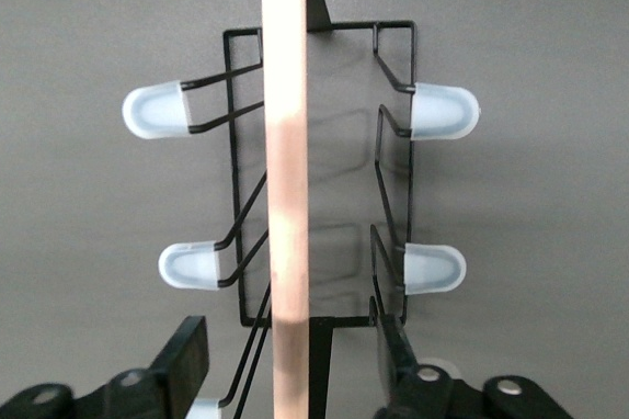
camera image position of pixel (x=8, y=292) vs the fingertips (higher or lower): Higher.
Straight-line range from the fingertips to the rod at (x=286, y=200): 6.4 centimeters.
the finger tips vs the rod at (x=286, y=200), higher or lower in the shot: Lower.
